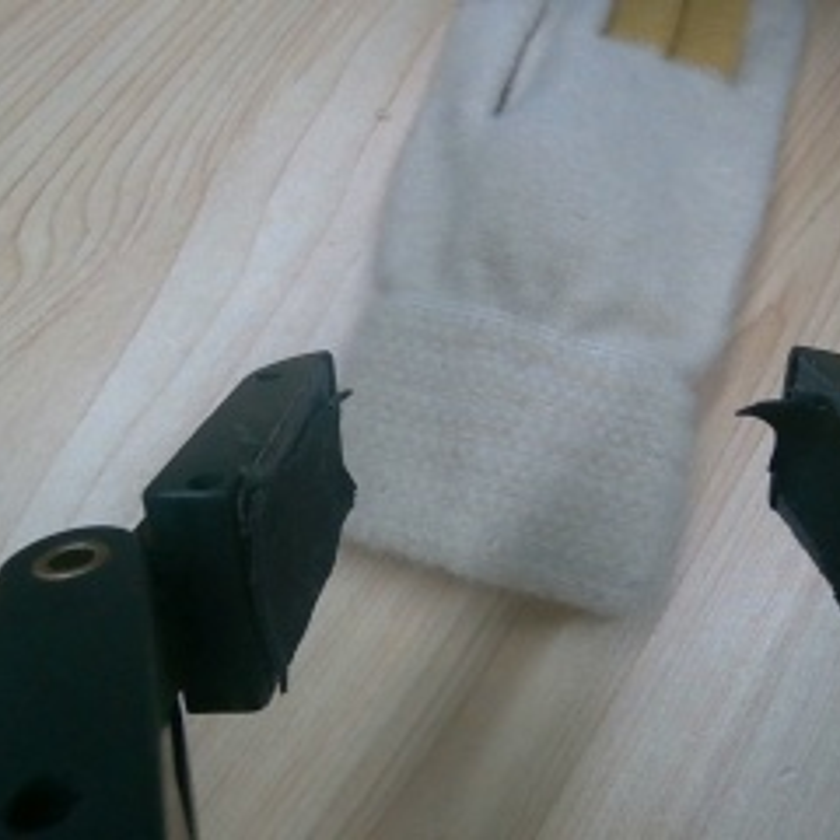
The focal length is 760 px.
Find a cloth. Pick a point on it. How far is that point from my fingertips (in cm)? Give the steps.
Where the fingertips would meet: at (545, 387), depth ≈ 10.8 cm
Cloth: at (579, 190), depth ≈ 16.9 cm
Ahead = object depth - fingertip depth = 16.9 - 10.8 = 6.1 cm
Right of the fingertips ≈ 1.0 cm
Down from the fingertips ≈ -4.6 cm
Total distance = sqrt(ahead^2 + right^2 + down^2) = sqrt(6.1^2 + 1.0^2 + (-4.6)^2) = 7.7 cm
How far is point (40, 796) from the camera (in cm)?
5.0
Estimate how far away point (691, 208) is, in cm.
17.7
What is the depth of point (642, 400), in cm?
16.1
